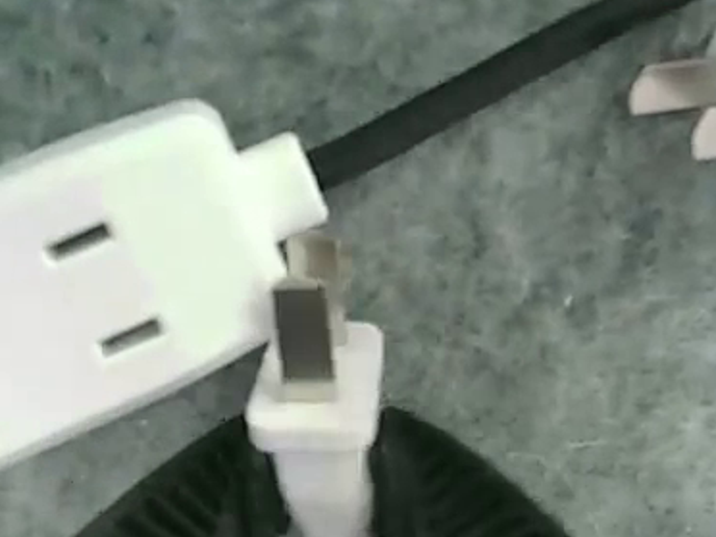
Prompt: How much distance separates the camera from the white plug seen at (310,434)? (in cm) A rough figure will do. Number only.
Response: 10

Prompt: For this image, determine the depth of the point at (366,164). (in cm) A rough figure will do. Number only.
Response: 11

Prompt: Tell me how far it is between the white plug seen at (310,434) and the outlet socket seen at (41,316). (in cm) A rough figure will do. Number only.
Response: 3

